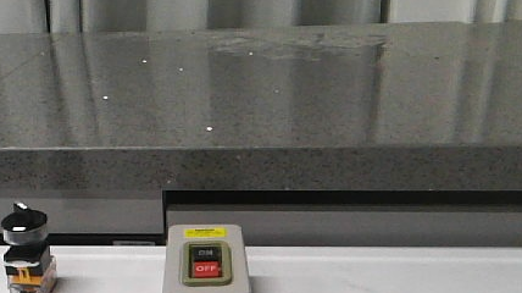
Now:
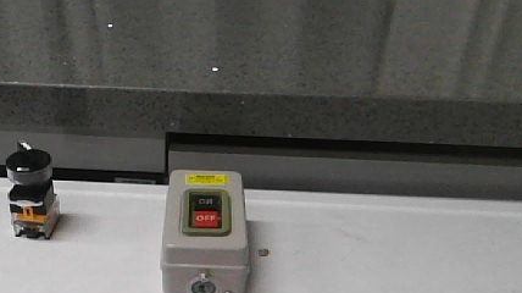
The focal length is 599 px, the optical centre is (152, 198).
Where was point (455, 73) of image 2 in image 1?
[447, 123]
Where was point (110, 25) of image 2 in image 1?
[105, 97]
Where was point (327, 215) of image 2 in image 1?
[332, 268]
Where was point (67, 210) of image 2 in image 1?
[64, 273]
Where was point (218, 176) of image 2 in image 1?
[218, 229]
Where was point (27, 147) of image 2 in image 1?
[23, 206]
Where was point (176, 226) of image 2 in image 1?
[175, 277]
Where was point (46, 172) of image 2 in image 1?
[42, 232]
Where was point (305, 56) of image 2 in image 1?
[297, 115]
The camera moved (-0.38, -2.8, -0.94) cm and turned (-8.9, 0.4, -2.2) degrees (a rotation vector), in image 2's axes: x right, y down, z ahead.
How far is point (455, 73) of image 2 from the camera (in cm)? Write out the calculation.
In image 1: (447, 123)
Lens distortion: small
With the camera's turn undone = (447, 123) rotated by (8.9, -0.4, 2.2) degrees = (455, 38)
Parallax in y = 38 − 73 = -35 px
Pixels from centre = 38 − 198 = -160 px
Depth = (focal length × move down − pixels from centre × move ahead) ÷ parallax = (599 × (-2.8) − (-160) × (-0.94)) ÷ (-35) = (-1677.2 − 150.4) ÷ (-35) = -1827.6 ÷ (-35) = 52.2 cm
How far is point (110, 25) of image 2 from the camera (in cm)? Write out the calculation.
In image 1: (105, 97)
Lens distortion: small
With the camera's turn undone = (105, 97) rotated by (8.9, -0.4, 2.2) degrees = (105, -4)
Parallax in y = -4 − 25 = -29 px
Pixels from centre = -4 − 198 = -202 px
Depth = (focal length × move down − pixels from centre × move ahead) ÷ parallax = (599 × (-2.8) − (-202) × (-0.94)) ÷ (-29) = (-1677.2 − 189.88) ÷ (-29) = -1867.08 ÷ (-29) = 64.4 cm
